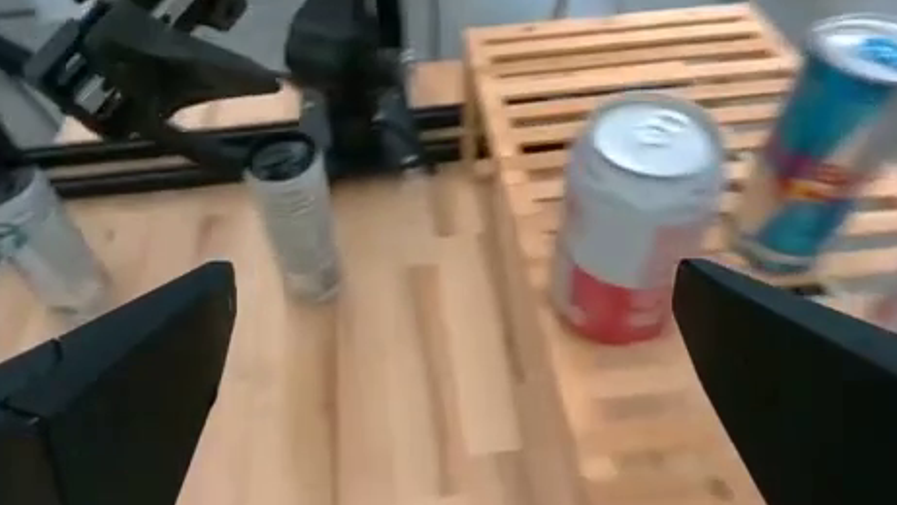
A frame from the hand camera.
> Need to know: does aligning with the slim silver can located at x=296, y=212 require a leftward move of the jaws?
Yep
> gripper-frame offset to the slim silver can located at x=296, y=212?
Left 9.1 cm, down 13.4 cm and forward 33.0 cm
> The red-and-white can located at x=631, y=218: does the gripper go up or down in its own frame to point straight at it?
Down
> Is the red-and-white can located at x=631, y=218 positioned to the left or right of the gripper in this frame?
Right
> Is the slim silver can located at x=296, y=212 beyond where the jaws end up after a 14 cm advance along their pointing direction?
Yep
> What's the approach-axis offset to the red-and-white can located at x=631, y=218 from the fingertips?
13.4 cm
